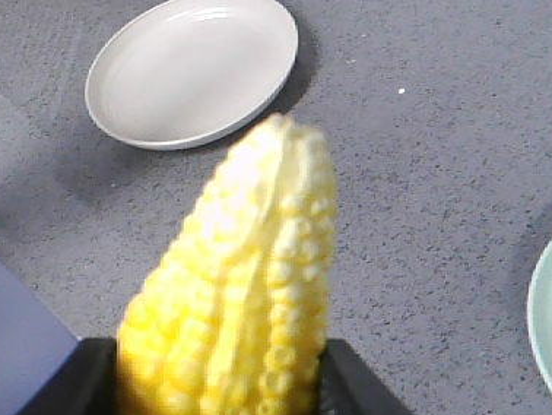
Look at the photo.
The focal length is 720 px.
[request] the camera and the spot at (272, 103) less than 200 centimeters apart? Reply YES or NO.
[reply] YES
[request] Verify: the spot at (0, 48) has smaller depth from the camera than the spot at (97, 281). Reply YES or NO.
[reply] NO
[request] What's the straight distance from the spot at (50, 160) over to the spot at (0, 48)?
[reply] ~19.7 centimeters
[request] From the viewpoint of this shot, is the spot at (453, 193) under 27 centimeters away? Reply YES or NO.
[reply] NO
[request] Now find how far the spot at (468, 271) is from the spot at (97, 281).
[reply] ~26.7 centimeters
[request] How far does the camera sit from the spot at (50, 160)?
[reply] ~64.0 centimeters
[request] distance from camera to the spot at (310, 101)?
[reply] ~60.5 centimeters
